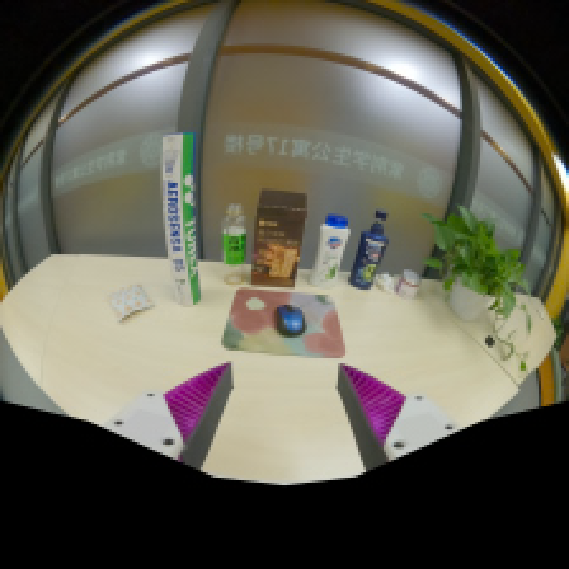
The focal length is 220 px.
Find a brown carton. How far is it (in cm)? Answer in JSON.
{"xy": [280, 217], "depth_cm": 49.6}
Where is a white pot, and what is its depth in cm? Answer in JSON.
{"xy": [466, 303], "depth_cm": 54.2}
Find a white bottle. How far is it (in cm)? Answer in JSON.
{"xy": [334, 232], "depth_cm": 53.6}
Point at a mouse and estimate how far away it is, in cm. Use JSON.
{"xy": [290, 323], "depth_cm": 45.3}
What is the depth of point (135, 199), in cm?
63.5
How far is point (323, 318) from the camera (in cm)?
51.8
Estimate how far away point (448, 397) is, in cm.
33.1
